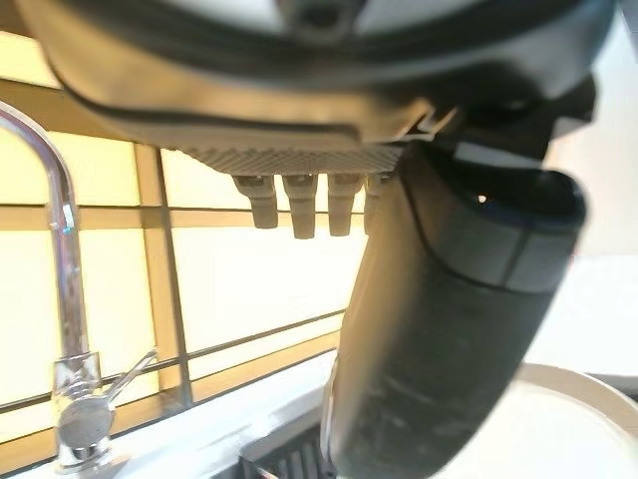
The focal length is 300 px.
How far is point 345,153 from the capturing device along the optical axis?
0.069 m

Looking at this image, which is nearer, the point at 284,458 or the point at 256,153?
the point at 256,153

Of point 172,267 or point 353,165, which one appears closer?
point 353,165

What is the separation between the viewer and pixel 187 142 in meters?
0.061

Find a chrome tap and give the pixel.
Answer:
(62,329)

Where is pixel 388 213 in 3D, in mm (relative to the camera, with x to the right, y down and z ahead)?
(11, -8, 61)

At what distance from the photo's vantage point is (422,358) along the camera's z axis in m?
0.061

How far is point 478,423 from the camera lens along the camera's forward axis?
0.065 metres

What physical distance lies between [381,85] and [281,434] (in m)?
0.383

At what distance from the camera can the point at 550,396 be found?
246 mm

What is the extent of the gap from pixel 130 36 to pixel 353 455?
0.098 m

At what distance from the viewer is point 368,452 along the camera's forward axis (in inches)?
3.08

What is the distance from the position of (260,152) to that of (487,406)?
0.245 feet

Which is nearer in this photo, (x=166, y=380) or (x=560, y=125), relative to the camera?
(x=560, y=125)

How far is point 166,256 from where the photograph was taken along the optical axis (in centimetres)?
46.3

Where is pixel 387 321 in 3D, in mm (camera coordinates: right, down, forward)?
(12, 14, 63)

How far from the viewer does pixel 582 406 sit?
234 mm
